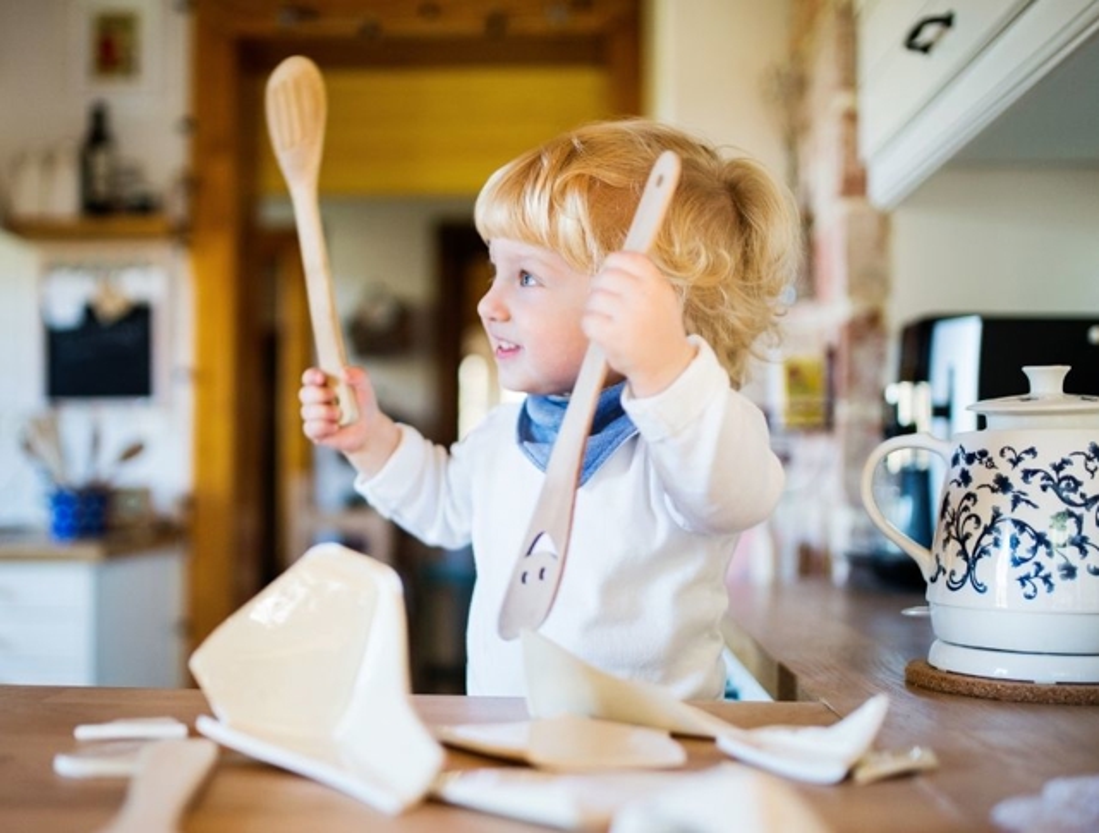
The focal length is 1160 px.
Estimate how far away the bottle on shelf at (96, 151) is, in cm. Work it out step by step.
Endpoints: (98, 101), (98, 214)
Actual size ≈ 28.8 cm
Size in pixels = 214 - 101 = 113 px
Depth = focal length · actual size / size in pixels = 1160 · 28.8 / 113 = 295.6 cm
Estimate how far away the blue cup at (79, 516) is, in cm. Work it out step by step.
Endpoints: (49, 513), (109, 513)
Actual size ≈ 13.9 cm
Size in pixels = 109 - 49 = 60 px
Depth = focal length · actual size / size in pixels = 1160 · 13.9 / 60 = 268.7 cm
